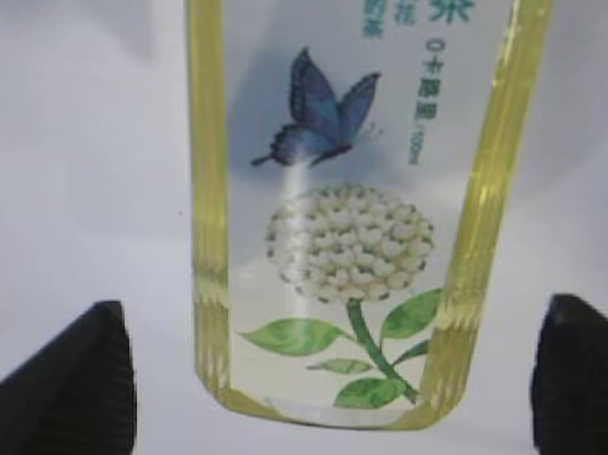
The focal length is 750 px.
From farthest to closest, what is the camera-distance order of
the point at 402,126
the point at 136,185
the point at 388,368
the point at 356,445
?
the point at 356,445 > the point at 136,185 > the point at 388,368 > the point at 402,126

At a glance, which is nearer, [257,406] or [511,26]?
[511,26]

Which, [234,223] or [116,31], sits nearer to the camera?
[234,223]

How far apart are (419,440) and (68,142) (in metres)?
0.14

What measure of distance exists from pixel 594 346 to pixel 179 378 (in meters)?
0.17

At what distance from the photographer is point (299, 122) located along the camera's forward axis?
11.6cm

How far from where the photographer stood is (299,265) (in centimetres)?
13.2

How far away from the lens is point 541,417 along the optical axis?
118 millimetres

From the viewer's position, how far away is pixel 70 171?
0.20 meters

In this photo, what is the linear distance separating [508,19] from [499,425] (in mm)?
170

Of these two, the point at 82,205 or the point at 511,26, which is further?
the point at 82,205

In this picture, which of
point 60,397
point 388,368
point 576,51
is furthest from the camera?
point 576,51

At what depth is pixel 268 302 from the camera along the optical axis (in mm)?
138

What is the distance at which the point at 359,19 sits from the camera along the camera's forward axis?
0.10 metres

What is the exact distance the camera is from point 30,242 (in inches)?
8.43

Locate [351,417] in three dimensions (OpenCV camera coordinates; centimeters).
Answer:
(1.0, 3.8, 15.4)

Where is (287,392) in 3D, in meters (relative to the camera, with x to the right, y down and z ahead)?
(-0.003, 0.032, 0.151)

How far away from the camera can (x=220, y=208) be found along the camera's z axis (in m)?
0.13

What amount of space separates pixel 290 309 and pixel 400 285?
0.068 ft

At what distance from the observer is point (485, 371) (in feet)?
0.76

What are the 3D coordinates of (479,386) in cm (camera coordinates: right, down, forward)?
(5.4, 4.9, 23.5)
